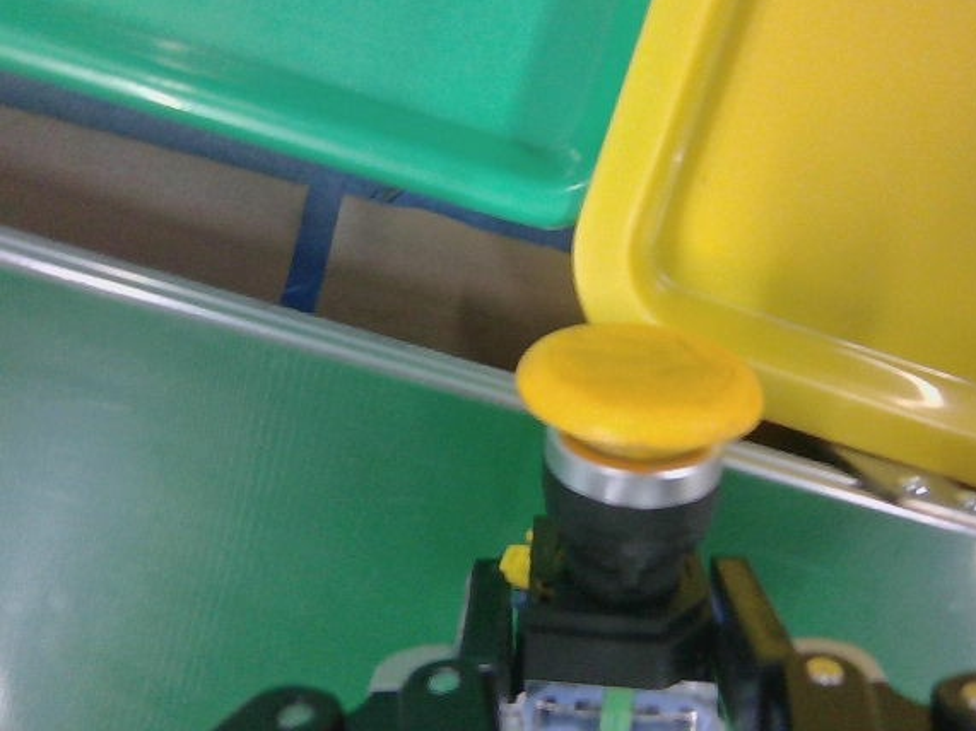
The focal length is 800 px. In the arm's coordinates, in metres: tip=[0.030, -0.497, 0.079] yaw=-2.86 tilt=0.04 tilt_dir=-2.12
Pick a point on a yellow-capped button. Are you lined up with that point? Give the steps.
Yellow-capped button: at (640, 390)
Spot straight below the gripper: (608, 607)
Gap right in the picture ~ 0.004 m
Gap up in the picture ~ 0.049 m
Picture right, in the arm's axes = (cos(yaw), sin(yaw)) = (cos(-2.86), sin(-2.86)) = (-0.961, -0.278)
Picture up, in the arm's axes = (-sin(yaw), cos(yaw)) = (0.278, -0.961)
Move = gap right * picture right + gap up * picture up = 0.004 * (-0.961, -0.278) + 0.049 * (0.278, -0.961) = (0.010, -0.048) m
Target = tip + move = (0.030, -0.497) + (0.010, -0.048) = (0.040, -0.545) m
Length of the move = sqrt(0.010**2 + (-0.048)**2) = 0.049 m
Lined up (within 0.02 m)? 0.049 >= 0.02, so no
